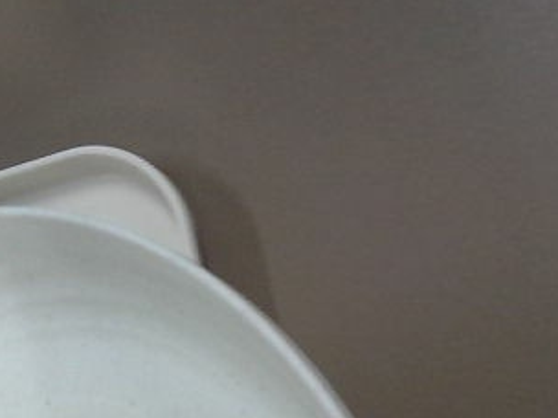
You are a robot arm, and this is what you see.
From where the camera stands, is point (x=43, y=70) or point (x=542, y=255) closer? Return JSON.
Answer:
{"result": "point (x=542, y=255)"}
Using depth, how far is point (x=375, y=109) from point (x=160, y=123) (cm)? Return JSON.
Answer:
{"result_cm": 7.3}
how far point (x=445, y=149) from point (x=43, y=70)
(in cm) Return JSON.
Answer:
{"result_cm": 14.2}
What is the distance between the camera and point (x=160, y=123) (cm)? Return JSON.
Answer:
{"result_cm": 28.9}
